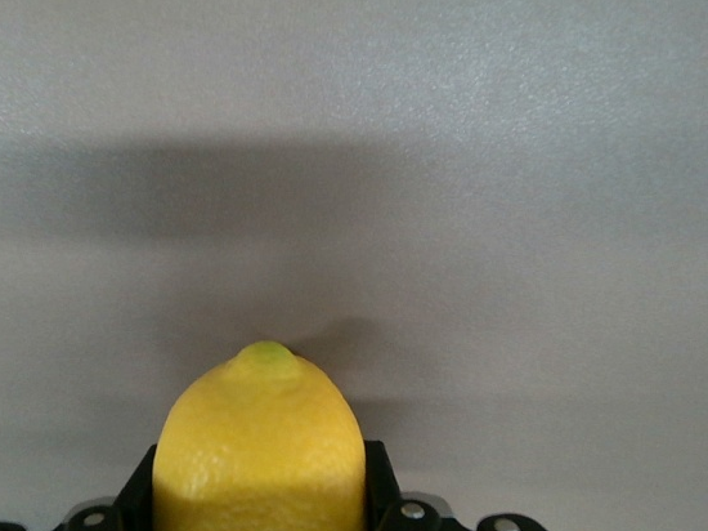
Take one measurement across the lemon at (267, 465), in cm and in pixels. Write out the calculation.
Real span ≈ 5.6 cm
Opposite edges: (153, 465), (363, 465)
Span in pixels = 363 − 153 = 210 px
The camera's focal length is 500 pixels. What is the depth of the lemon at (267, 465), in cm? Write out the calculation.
Distance from the camera = focal length × real span / span in pixels = 500 × 5.6 / 210 = 13.3 cm
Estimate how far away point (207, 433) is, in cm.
12.8
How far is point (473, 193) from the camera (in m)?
0.149
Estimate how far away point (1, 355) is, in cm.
18.2
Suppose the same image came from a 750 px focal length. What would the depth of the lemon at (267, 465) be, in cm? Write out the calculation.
Distance from the camera = focal length × real span / span in pixels = 750 × 5.6 / 210 = 20.0 cm
